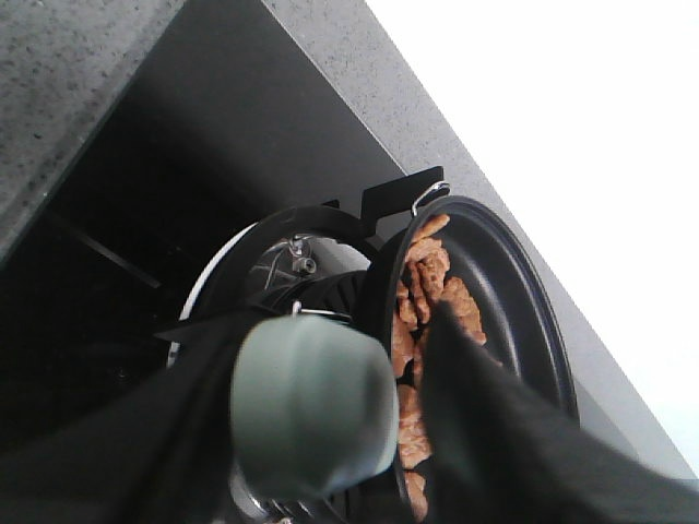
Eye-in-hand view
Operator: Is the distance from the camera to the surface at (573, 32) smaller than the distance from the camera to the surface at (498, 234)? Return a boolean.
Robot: false
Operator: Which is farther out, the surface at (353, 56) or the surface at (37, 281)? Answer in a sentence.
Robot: Between the surface at (353, 56) and the surface at (37, 281), the object deeper in the scene is the surface at (353, 56).
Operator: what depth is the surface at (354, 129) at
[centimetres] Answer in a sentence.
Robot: The camera sees the surface at (354, 129) at a depth of 33.6 centimetres.
